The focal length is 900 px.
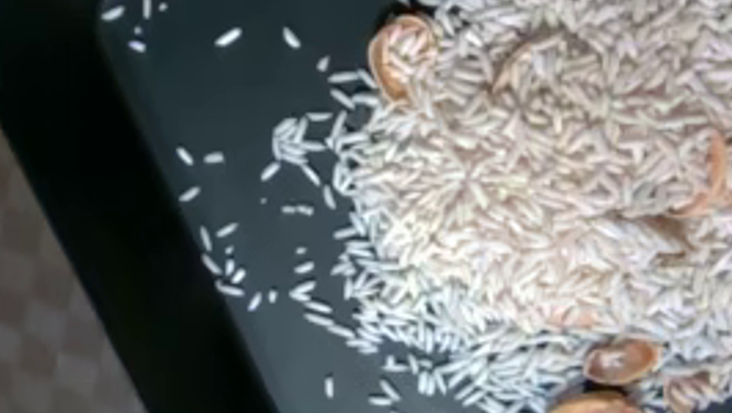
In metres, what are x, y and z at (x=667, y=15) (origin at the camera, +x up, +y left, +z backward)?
(0.038, -0.058, -0.191)

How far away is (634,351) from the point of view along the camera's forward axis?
0.710 feet

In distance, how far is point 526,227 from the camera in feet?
0.684

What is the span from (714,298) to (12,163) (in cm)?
17.1

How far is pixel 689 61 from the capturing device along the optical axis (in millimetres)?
193

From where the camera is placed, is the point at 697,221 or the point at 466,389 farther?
the point at 466,389

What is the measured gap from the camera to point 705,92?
19.5 centimetres

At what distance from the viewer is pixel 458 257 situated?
0.215m

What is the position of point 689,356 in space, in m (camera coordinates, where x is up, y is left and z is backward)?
(-0.033, -0.068, -0.215)

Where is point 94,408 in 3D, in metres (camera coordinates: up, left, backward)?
(-0.059, 0.078, -0.251)

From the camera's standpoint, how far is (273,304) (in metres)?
0.230

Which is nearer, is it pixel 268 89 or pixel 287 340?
pixel 268 89

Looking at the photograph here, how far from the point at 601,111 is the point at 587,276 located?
3.7 cm

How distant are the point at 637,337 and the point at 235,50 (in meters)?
0.111

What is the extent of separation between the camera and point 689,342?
0.214 metres

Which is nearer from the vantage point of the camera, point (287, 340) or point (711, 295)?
point (711, 295)

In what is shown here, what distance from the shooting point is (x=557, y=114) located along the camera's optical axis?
0.200 meters

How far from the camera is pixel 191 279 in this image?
0.229 metres

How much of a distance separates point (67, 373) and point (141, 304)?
0.049 metres

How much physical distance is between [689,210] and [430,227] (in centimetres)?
5.2

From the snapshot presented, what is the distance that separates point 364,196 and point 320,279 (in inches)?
1.00
